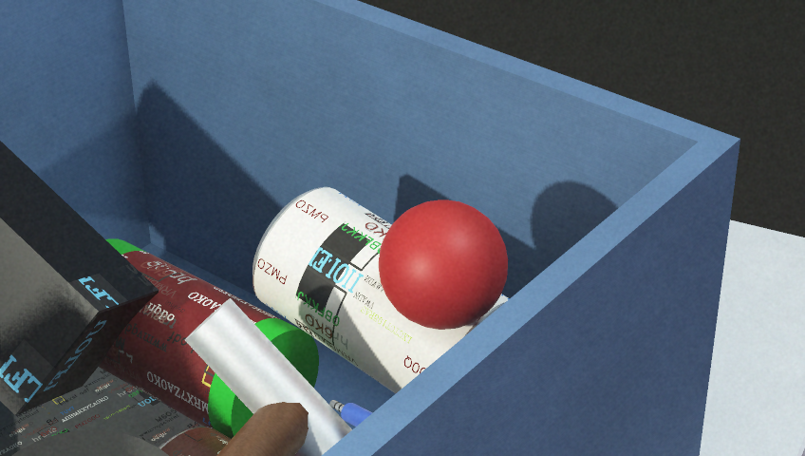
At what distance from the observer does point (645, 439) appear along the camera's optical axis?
0.766 m

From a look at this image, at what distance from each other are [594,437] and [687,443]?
0.382 ft

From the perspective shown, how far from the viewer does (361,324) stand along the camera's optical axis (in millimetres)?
751

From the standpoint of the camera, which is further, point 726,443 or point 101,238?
point 726,443

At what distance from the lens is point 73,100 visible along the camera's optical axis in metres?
0.940

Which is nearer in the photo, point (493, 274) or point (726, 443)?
point (493, 274)

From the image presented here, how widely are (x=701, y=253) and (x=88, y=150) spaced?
396 mm

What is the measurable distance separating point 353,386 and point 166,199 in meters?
0.179

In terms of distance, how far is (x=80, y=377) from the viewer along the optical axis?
31.62 inches

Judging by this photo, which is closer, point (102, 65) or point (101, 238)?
point (101, 238)

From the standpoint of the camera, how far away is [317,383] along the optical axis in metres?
0.927

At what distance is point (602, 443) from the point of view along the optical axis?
72.5cm

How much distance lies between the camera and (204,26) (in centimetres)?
90.6

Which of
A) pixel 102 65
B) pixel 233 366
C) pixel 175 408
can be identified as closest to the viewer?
pixel 233 366

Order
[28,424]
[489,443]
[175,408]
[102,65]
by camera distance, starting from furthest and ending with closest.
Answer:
[102,65] → [28,424] → [175,408] → [489,443]

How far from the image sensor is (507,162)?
807mm

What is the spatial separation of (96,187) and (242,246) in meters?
0.095

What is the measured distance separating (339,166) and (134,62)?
0.517ft

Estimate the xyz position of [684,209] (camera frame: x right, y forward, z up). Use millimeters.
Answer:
(122, 705, 8)

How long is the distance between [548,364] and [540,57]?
2.092m

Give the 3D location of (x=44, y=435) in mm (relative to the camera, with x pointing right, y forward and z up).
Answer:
(-190, 867, -110)

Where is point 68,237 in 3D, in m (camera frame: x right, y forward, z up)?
(-0.159, 0.782, -0.005)

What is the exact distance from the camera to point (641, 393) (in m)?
0.741
